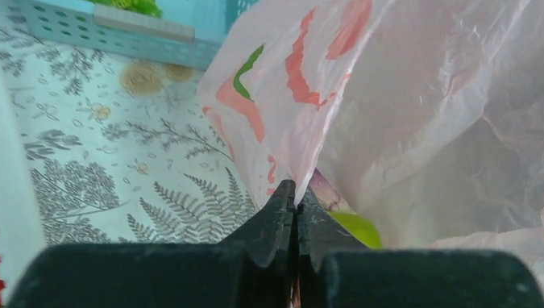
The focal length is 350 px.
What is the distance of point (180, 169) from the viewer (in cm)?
35.6

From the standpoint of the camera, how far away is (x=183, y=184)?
0.353 meters

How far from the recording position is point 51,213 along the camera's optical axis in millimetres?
307

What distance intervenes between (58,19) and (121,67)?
69mm

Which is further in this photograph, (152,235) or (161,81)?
(161,81)

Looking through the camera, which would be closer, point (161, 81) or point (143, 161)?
point (143, 161)

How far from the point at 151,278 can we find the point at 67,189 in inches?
12.96

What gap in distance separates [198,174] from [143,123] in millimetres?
74

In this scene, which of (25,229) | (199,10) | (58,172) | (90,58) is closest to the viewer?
(25,229)

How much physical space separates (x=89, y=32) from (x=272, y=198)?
0.291m

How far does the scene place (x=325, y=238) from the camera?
3.32 inches

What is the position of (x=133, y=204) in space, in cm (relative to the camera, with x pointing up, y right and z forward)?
(-4.6, -12.7, 33.2)

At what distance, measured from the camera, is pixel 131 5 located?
0.337m

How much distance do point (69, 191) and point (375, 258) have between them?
13.39 inches

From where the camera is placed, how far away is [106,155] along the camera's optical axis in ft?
1.099

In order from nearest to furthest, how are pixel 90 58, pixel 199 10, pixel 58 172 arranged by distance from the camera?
pixel 58 172, pixel 90 58, pixel 199 10

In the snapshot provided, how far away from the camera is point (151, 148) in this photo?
352 mm

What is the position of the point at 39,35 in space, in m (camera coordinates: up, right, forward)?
(0.111, -0.215, 0.335)

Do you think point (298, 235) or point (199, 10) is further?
point (199, 10)

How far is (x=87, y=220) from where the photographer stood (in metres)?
0.315

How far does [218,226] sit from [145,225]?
6.8 centimetres

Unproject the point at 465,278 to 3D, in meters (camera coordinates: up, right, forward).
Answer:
(-0.011, 0.018, 0.031)

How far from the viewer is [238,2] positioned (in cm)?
41.2
